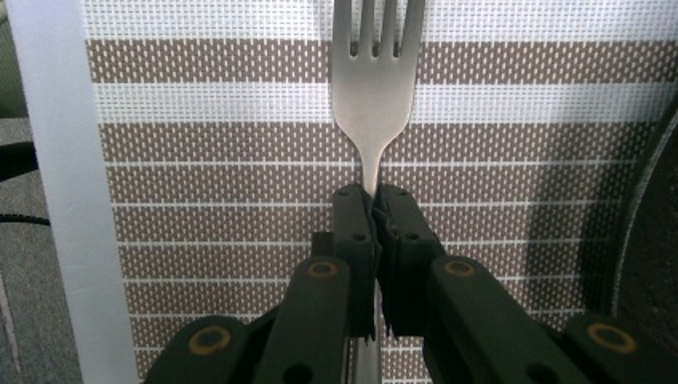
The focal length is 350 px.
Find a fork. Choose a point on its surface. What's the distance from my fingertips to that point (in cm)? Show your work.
Where the fingertips would meet: at (365, 212), depth ≈ 11.2 cm
Fork: at (373, 74), depth ≈ 9.8 cm
Forward = object depth - fingertip depth = 9.8 - 11.2 = -1.4 cm
Right of the fingertips ≈ 0.1 cm
Down from the fingertips ≈ -4.0 cm
Straight-line distance = √(forward² + right² + down²) = √((-1.4)² + 0.1² + (-4.0)²) = 4.2 cm
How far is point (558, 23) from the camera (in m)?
0.097
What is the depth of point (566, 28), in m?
0.098
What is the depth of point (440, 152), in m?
0.105
